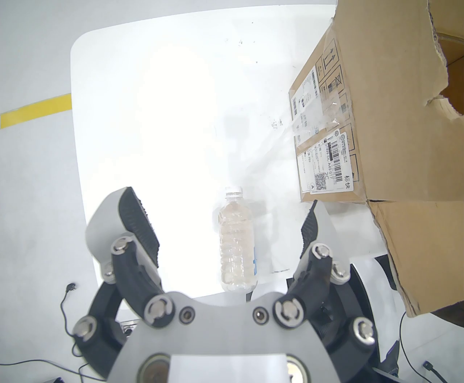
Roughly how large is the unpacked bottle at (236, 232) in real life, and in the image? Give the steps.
True span ~ 16.8 cm
Endpoints: (234, 187), (239, 291)
Apparent span = sqrt((239 - 234)**2 + (291 - 187)**2) = 104 px
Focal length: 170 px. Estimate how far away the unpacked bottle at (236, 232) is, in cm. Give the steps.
Depth = focal length * true span / apparent span = 170 * 16.8 / 104 = 27.5 cm
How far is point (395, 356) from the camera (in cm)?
62.5
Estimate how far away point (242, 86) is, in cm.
35.4
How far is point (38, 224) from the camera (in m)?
0.33
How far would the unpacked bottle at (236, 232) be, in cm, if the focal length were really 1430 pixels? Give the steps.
Depth = focal length * true span / apparent span = 1430 * 16.8 / 104 = 231.0 cm
